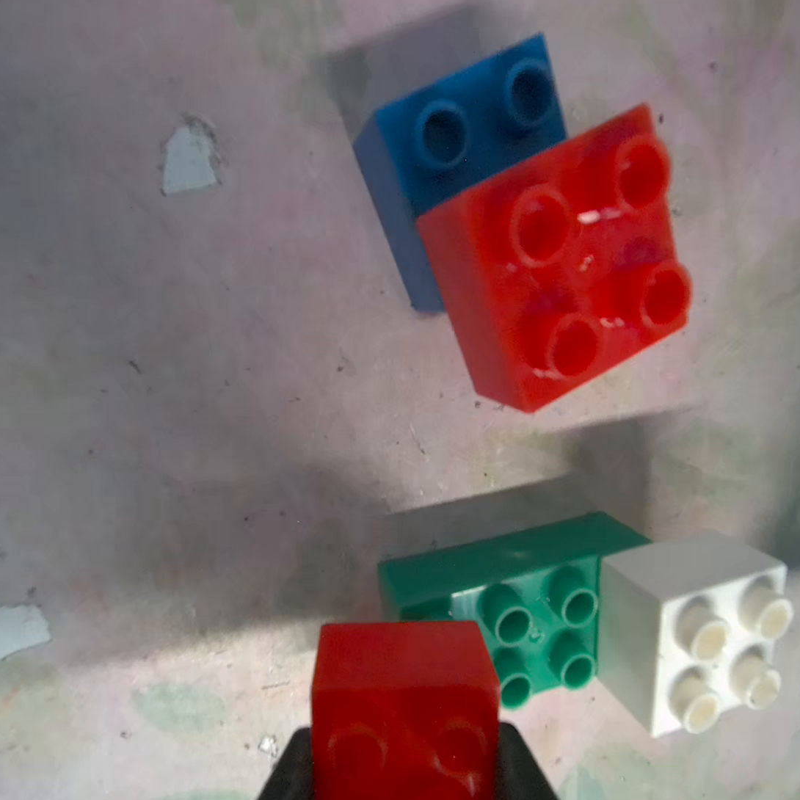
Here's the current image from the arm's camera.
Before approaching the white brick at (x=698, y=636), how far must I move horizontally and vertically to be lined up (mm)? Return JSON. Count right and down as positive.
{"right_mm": 56, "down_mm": -17}
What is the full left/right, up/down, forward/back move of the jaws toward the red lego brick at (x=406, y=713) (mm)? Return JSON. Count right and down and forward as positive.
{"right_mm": 0, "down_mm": -18, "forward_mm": -10}
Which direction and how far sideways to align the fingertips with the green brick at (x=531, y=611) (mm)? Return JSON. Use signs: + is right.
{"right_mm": 28}
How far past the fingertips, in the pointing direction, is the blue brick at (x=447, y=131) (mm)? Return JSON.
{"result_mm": 27}
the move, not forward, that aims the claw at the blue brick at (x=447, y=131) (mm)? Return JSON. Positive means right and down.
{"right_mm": 7, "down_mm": -95}
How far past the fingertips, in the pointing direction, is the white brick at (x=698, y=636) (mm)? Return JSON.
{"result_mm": 6}
